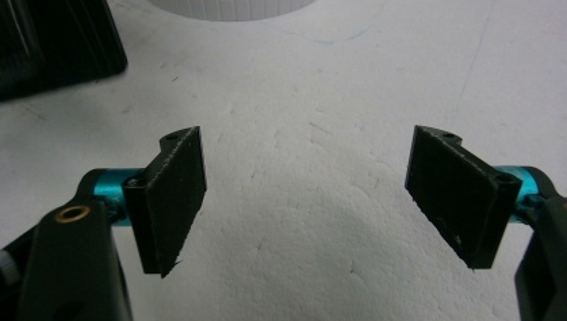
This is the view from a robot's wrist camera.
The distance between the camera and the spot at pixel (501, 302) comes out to 4.3 inches.
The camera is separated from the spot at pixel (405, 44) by 7.7 inches.
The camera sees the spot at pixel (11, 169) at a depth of 5.3 inches.
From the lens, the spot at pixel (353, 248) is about 4.7 inches away.
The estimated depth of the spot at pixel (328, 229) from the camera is 4.9 inches.
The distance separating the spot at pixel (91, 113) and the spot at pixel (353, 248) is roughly 5.8 inches.
